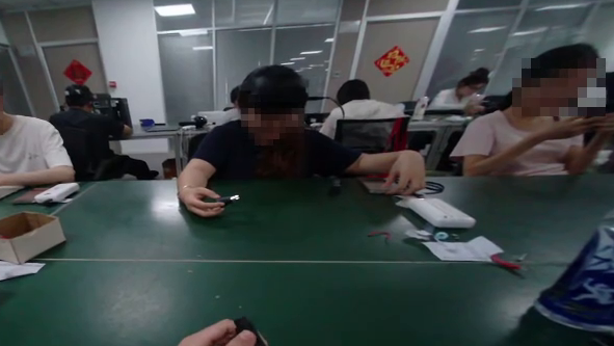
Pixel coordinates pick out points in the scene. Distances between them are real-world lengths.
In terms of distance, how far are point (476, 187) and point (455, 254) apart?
3.095 ft

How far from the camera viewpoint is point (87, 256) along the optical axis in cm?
48.3

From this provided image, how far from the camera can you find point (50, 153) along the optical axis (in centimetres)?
102.1

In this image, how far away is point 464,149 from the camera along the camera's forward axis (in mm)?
1627

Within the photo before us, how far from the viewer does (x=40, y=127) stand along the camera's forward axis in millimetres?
1027

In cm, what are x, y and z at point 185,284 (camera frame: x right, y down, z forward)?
(-16.9, 21.4, 42.8)

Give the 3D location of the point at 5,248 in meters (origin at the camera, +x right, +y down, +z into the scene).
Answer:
(-0.485, 0.144, 0.397)

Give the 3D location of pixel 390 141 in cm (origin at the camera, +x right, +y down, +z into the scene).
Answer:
(50.6, -24.1, 261.7)

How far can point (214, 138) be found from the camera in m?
1.101

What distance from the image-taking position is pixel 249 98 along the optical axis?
3.123 feet

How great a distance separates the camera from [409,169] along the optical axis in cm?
99.3

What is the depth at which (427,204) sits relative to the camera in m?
0.843

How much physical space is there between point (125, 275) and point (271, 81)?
2.432 ft

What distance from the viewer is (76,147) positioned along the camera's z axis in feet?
6.618
